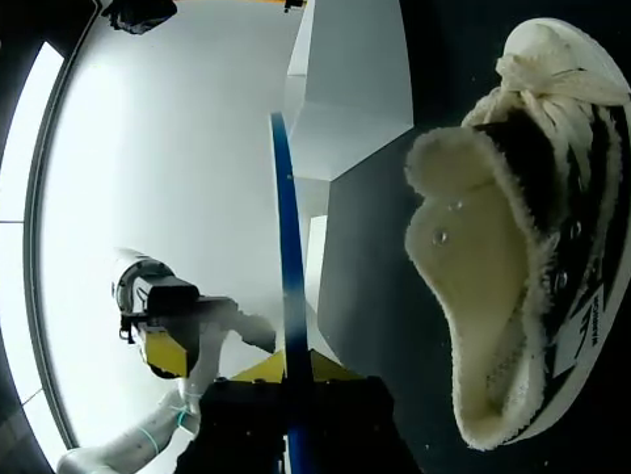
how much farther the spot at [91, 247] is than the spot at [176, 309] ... 889 mm.
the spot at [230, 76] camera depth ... 1326 mm.
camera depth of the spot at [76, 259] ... 1106 mm.
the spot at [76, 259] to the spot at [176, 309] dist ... 1461 mm.
